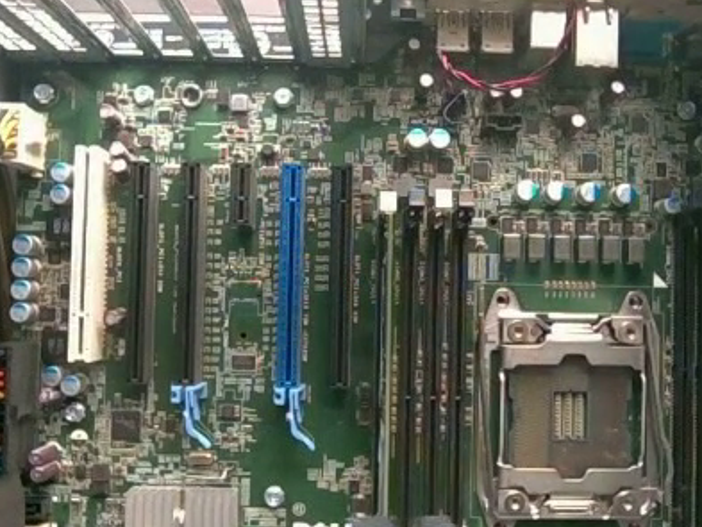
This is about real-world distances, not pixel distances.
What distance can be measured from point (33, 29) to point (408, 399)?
0.203 metres

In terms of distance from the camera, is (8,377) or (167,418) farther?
(167,418)

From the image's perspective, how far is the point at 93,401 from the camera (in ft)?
0.957

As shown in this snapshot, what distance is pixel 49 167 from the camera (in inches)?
11.64

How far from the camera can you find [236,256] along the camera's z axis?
29.4 cm

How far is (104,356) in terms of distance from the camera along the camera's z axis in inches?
11.50

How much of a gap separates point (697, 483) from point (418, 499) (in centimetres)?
11.6

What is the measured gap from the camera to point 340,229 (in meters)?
0.289

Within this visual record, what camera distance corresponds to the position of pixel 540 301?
11.50 inches

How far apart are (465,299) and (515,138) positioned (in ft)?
0.233

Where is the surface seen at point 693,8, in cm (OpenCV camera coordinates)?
(13.4, -9.9, 26.9)

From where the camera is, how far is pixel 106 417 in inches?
11.48

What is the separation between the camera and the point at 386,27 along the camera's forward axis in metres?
0.290

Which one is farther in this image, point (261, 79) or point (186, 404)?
point (261, 79)

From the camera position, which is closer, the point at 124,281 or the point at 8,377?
the point at 8,377

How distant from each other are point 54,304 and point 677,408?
10.34 inches

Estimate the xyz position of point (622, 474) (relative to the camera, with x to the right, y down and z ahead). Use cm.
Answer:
(11.1, 8.6, 28.3)

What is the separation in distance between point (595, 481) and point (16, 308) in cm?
24.5

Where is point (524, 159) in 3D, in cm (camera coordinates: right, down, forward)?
(7.3, -4.4, 29.5)

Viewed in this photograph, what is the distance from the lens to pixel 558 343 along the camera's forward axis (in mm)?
283

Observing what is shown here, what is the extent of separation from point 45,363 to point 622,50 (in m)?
0.272
